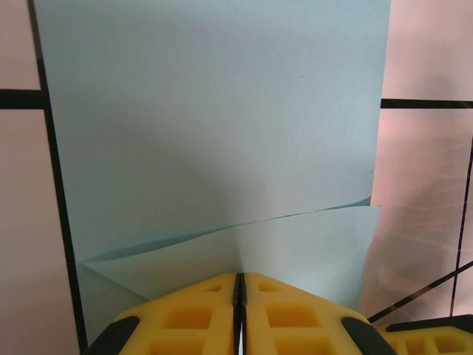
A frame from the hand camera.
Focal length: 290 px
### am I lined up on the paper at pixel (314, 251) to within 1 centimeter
nope

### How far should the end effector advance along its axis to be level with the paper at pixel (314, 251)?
1.9 centimeters

